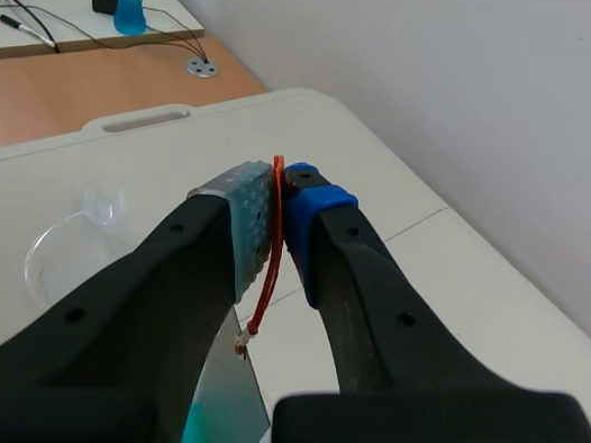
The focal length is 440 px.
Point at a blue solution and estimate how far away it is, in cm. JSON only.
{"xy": [129, 21], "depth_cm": 97.9}
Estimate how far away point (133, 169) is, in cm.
45.9
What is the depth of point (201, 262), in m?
0.088
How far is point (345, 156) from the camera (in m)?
0.574
